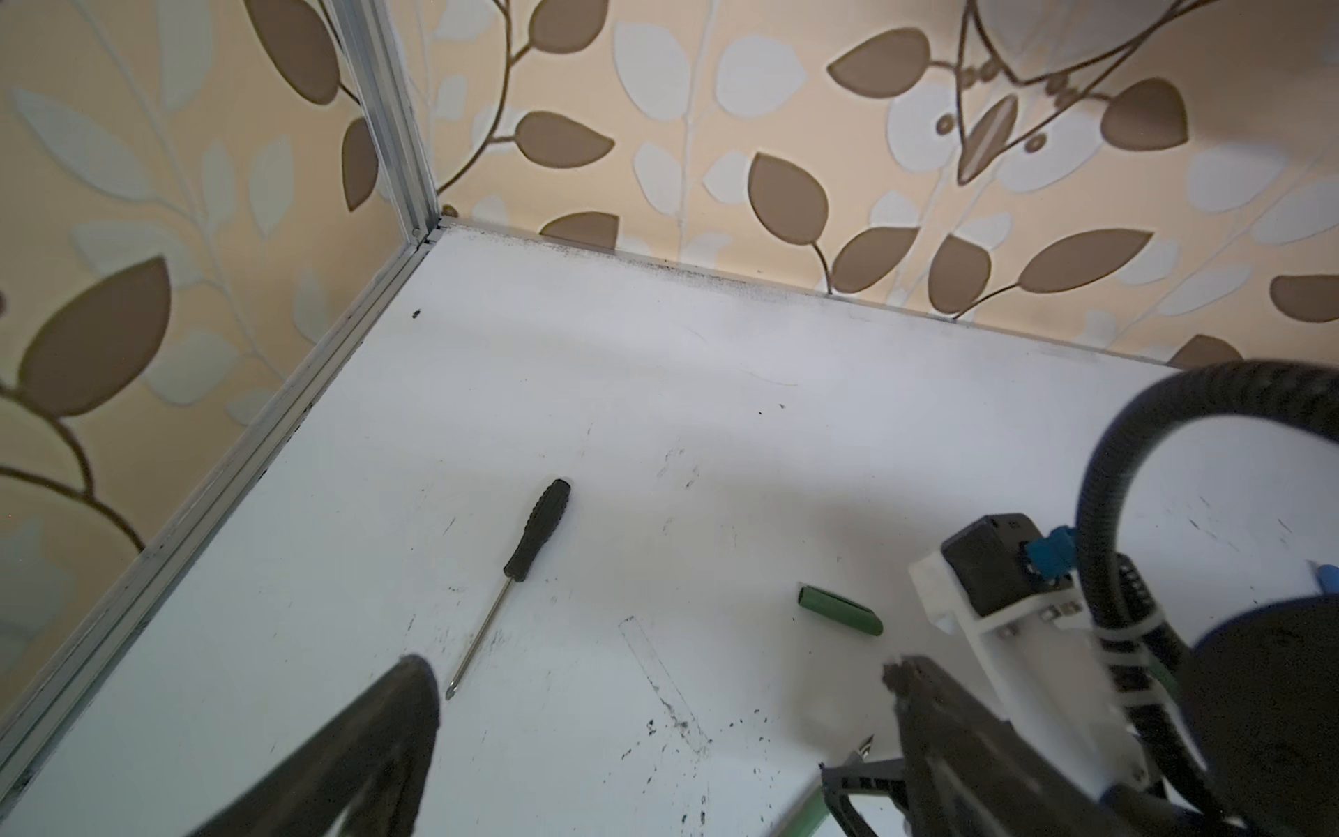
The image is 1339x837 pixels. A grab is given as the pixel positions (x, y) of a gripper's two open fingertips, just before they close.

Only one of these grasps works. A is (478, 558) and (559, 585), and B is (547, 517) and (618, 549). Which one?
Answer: A

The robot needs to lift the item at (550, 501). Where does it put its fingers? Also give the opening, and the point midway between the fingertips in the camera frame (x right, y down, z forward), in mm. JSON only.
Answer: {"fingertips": [[497, 536], [568, 564]], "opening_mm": 55, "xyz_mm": [-97, 88, 332]}

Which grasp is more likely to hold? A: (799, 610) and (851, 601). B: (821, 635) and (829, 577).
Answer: B

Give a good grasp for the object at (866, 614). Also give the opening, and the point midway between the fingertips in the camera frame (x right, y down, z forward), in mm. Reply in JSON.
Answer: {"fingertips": [[779, 595], [894, 626]], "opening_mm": 84, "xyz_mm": [120, 130, 335]}

